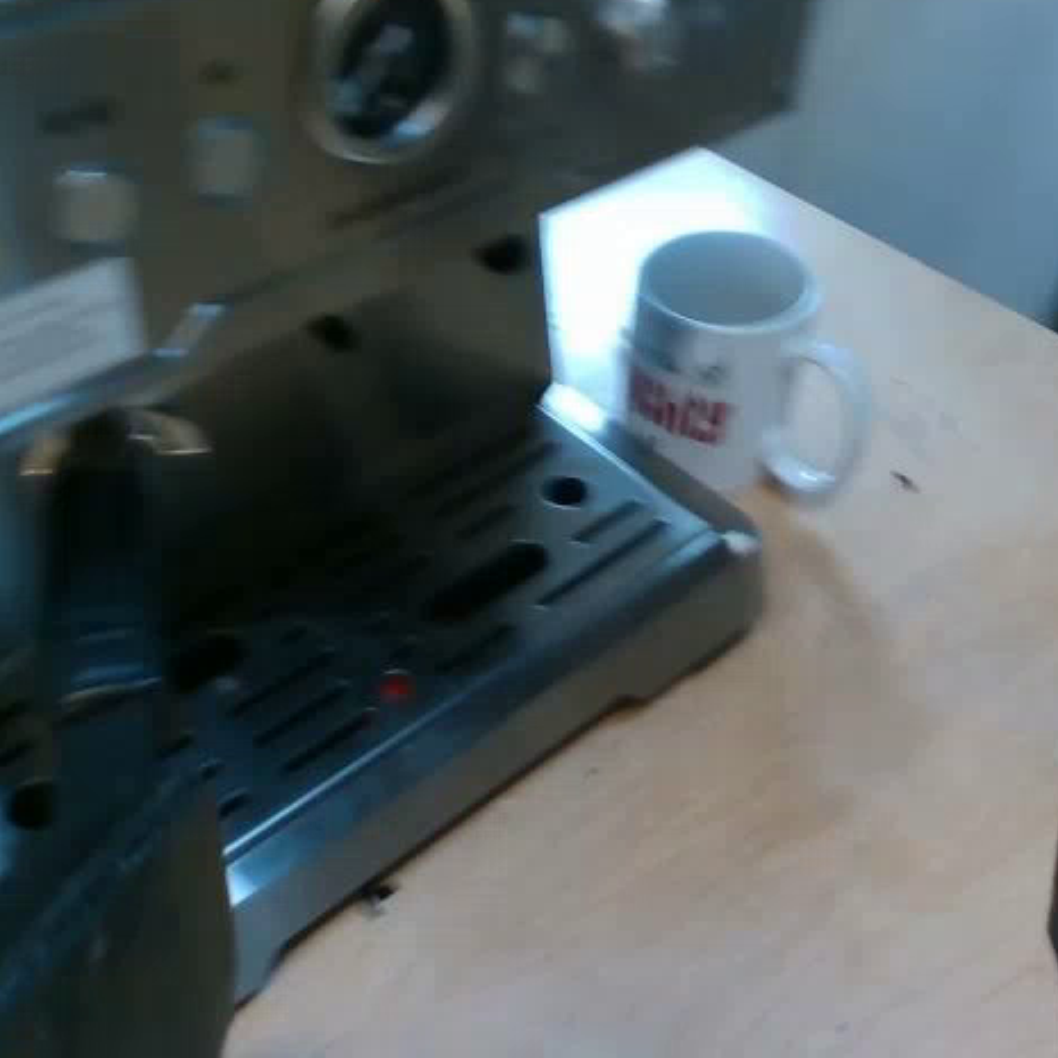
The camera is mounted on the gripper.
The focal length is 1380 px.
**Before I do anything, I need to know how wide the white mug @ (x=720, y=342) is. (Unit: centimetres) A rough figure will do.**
~10cm.

